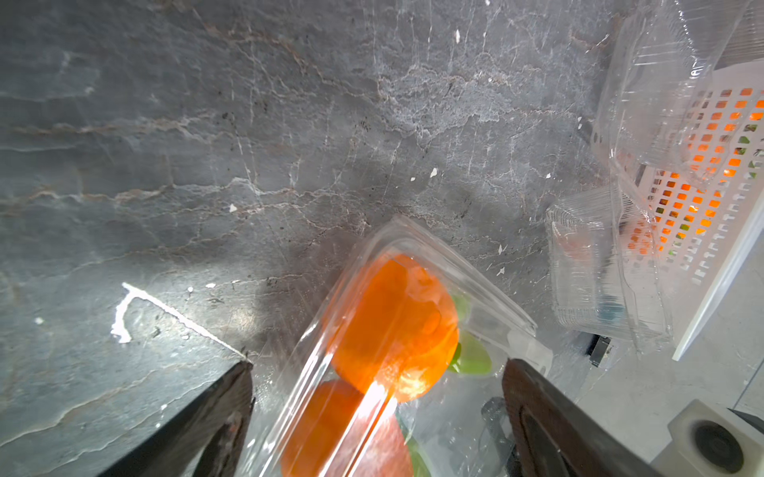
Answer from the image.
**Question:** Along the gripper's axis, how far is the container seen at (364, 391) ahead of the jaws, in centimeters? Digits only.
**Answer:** 2.0

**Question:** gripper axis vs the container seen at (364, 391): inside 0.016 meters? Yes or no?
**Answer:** no

